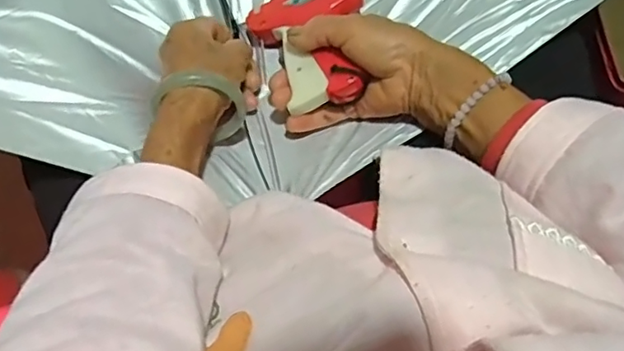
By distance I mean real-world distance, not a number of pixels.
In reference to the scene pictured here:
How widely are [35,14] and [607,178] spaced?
40.9 centimetres

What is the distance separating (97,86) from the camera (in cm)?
42.2

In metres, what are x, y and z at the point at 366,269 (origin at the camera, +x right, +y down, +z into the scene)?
(0.026, 0.045, 0.271)

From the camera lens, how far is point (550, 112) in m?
0.349

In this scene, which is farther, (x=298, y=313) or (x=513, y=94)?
(x=513, y=94)

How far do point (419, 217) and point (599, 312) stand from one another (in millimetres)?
94

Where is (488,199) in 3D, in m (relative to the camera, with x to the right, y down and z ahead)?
(0.099, 0.014, 0.320)

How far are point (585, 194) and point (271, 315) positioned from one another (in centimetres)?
18.6

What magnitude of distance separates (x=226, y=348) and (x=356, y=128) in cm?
22.0

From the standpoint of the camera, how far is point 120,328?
0.267m

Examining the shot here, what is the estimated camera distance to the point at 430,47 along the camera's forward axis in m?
0.400

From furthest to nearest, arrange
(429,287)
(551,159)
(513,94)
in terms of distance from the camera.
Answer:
(513,94), (551,159), (429,287)

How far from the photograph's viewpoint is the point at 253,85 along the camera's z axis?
46.8cm

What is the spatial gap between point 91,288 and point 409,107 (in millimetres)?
250

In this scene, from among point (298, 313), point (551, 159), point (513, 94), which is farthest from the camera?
point (513, 94)

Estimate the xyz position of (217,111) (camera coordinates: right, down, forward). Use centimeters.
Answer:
(-6.7, -4.5, 39.9)

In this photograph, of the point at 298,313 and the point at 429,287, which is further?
the point at 298,313

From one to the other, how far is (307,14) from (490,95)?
16.5cm

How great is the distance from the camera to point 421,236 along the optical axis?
29.1cm

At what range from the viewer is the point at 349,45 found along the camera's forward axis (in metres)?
0.412

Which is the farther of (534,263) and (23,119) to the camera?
(23,119)

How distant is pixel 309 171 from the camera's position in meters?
0.435

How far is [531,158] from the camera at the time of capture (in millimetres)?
344
